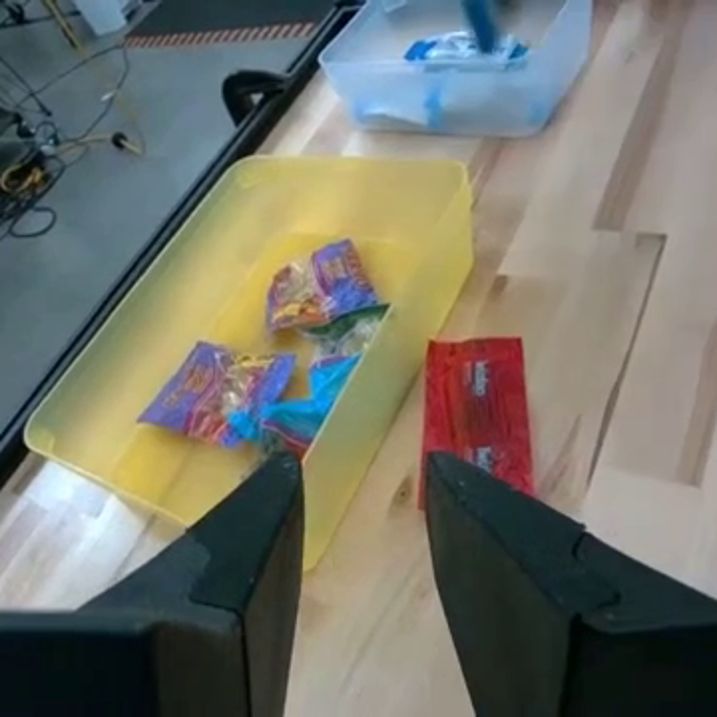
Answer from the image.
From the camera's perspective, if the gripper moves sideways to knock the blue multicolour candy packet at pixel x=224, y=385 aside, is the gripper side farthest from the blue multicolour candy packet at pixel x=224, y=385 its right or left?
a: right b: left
a

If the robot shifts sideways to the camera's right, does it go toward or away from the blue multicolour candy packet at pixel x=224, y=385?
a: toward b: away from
b

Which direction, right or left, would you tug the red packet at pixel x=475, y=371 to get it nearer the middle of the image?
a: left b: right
a

